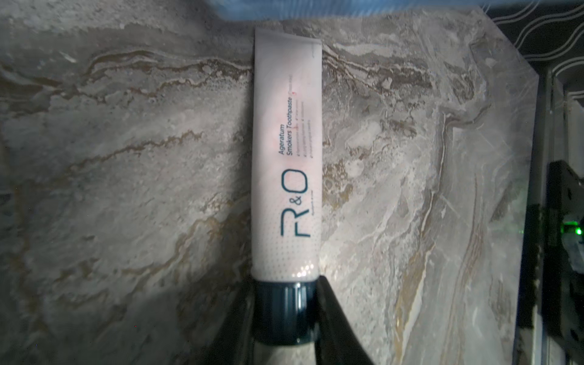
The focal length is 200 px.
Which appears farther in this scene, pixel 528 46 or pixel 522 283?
pixel 528 46

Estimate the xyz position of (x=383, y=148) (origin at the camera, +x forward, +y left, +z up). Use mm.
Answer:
(160, -74, 20)

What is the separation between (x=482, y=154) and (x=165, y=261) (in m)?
0.285

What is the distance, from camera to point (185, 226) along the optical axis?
3.93 inches

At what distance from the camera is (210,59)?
0.417 feet

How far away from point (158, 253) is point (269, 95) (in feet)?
0.306

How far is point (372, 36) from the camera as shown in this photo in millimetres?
193

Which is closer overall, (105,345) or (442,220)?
(105,345)

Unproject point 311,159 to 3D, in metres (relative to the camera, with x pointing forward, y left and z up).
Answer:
(0.104, -0.011, 0.008)

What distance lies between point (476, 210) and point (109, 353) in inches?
10.25

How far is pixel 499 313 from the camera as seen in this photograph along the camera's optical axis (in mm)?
158

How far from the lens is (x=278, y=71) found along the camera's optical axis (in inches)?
4.84

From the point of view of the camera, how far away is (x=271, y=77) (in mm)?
121

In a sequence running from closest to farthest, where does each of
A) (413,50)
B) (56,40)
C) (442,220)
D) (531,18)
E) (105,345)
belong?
1. (105,345)
2. (56,40)
3. (442,220)
4. (413,50)
5. (531,18)

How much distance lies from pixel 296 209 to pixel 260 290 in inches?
1.30

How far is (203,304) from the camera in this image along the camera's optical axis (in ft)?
0.309

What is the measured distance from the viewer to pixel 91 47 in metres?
0.105

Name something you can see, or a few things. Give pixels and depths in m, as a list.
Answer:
- toothpaste tube [287,151]: 0.102 m
